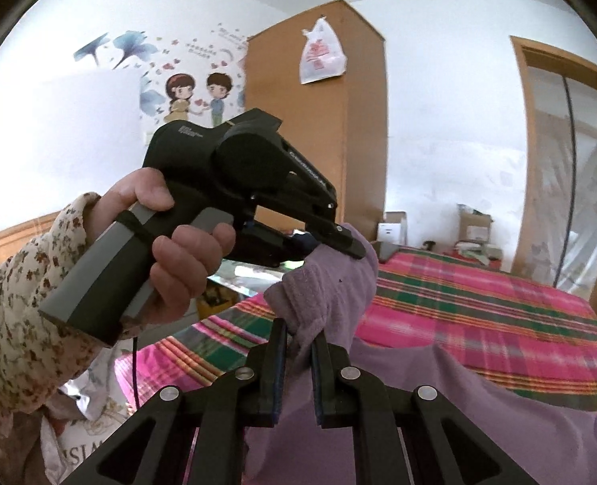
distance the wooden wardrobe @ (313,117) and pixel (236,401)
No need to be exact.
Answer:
53 in
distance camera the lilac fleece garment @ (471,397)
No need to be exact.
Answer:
6 in
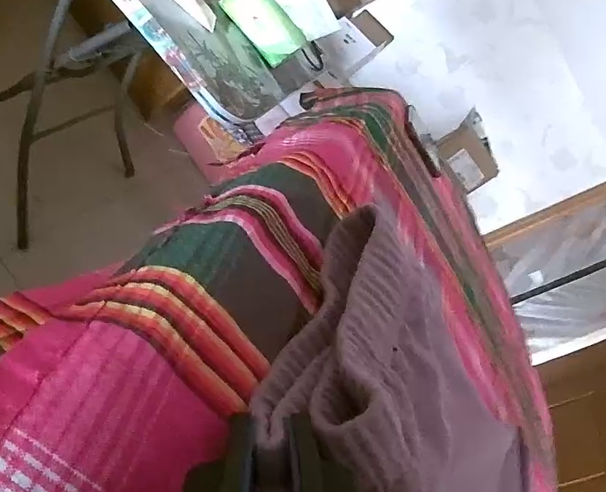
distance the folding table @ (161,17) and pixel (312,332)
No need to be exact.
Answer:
17 in
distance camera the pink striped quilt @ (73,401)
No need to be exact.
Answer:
3 in
